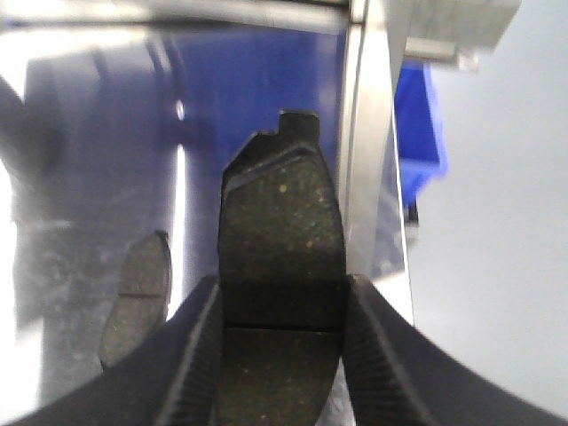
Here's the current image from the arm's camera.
* **the surface at [407, 100] to the surface at [247, 366] depth separation (centimeters):** 101.6
* **nearer the camera, the surface at [169, 311] or the surface at [329, 356]:** surface at [329, 356]
* **the surface at [349, 181] depth (from camera) (centimeters):** 37.8
* **nearest to cam (the surface at [416, 95]|the surface at [200, 222]):** surface at [200, 222]
* **true distance the surface at [200, 222] to the surface at [416, 95] (centimeters):** 86.1
